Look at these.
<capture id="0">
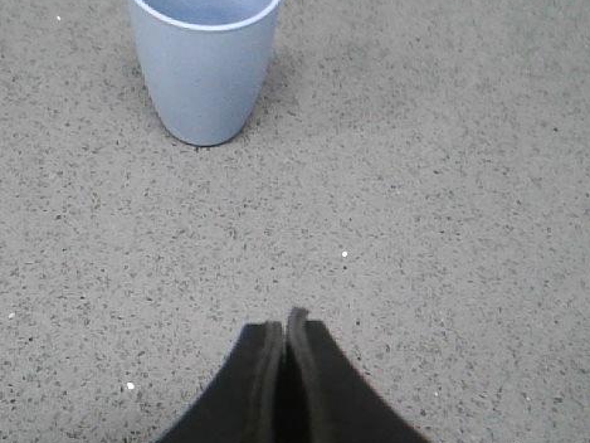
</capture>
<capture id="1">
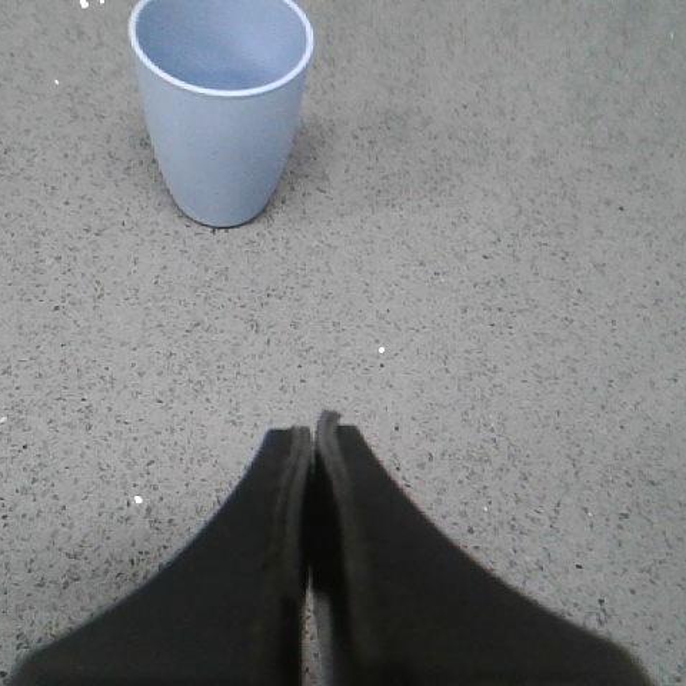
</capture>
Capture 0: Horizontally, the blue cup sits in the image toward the left.
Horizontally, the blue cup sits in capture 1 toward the left.
